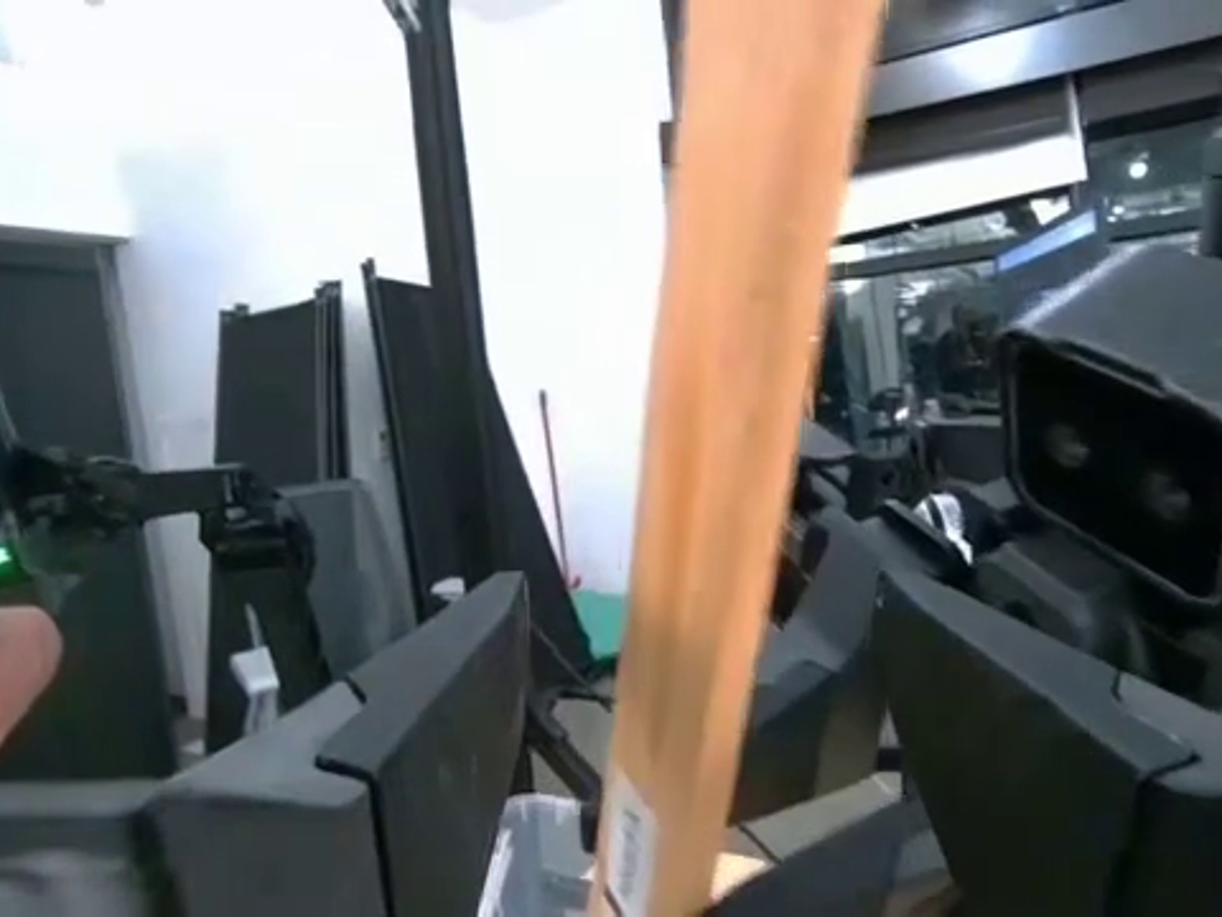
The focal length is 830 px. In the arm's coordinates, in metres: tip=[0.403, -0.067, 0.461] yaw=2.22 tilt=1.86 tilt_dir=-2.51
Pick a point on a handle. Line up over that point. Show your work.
Handle: at (737, 436)
Where the gripper would land: (726, 799)
Error right in the picture ≈ 0.001 m
Error up in the picture ≈ -0.025 m (as if seen from straight overhead; perspective puts the point's pixel above the landing spot)
Picture right, in the arm's axes = (cos(yaw), sin(yaw)) = (cos(2.22), sin(2.22)) = (-0.605, 0.797)
Picture up, in the arm's axes = (-sin(yaw), cos(yaw)) = (-0.797, -0.605)
Move = error right × picture right + error up × picture up = 0.001 × (-0.605, 0.797) + (-0.025) × (-0.797, -0.605) = (0.019, 0.016) m
Target = tip + move = (0.403, -0.067) + (0.019, 0.016) = (0.422, -0.051) m
Length of the move = √(0.019² + 0.016²) = 0.025 m
Already lined up (within 0.02 m)? 0.025 ≥ 0.02, so no
